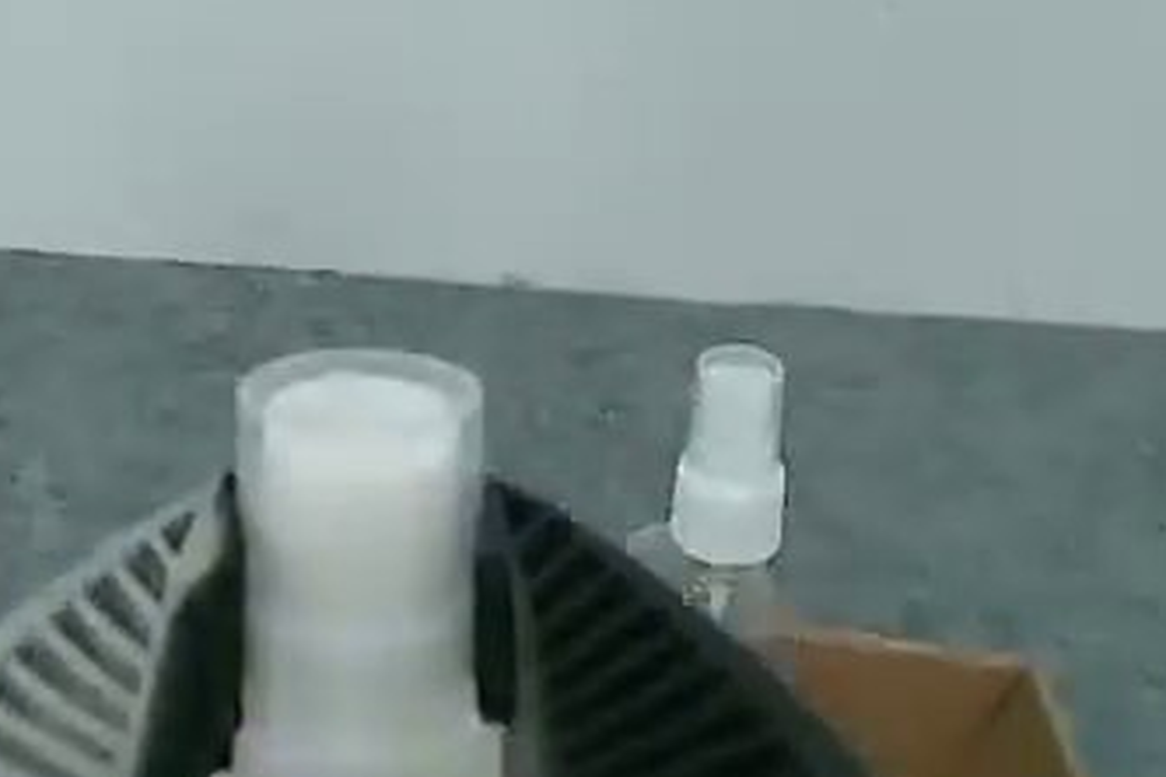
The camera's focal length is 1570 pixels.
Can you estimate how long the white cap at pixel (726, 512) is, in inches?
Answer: close to 1.8in
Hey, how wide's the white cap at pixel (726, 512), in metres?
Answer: Somewhere near 0.019m.
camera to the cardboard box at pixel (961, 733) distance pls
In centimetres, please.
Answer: The camera is 41.9cm from the cardboard box at pixel (961, 733).
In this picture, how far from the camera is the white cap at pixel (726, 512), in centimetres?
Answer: Around 31.8cm.
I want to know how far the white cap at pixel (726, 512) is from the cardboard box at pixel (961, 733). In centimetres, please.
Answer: Roughly 14.8cm.
